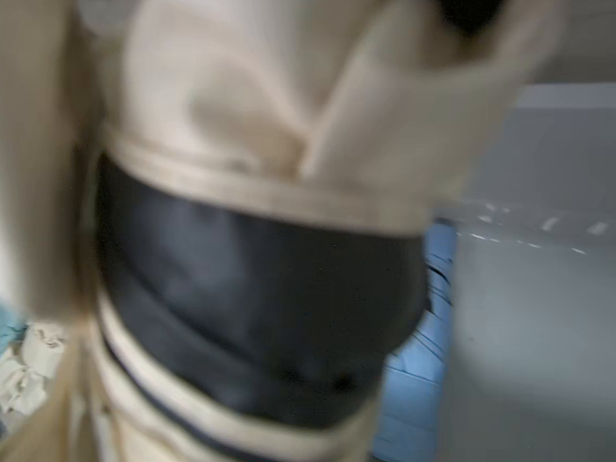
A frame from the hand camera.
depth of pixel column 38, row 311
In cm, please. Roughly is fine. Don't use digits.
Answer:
six centimetres
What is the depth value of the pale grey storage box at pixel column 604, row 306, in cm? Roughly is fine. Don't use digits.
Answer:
thirty centimetres
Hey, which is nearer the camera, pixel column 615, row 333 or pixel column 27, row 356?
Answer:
pixel column 615, row 333
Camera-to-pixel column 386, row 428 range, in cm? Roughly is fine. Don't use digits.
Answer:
twenty-six centimetres
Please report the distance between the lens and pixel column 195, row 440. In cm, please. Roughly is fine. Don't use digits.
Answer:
six centimetres
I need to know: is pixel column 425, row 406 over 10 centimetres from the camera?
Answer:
yes
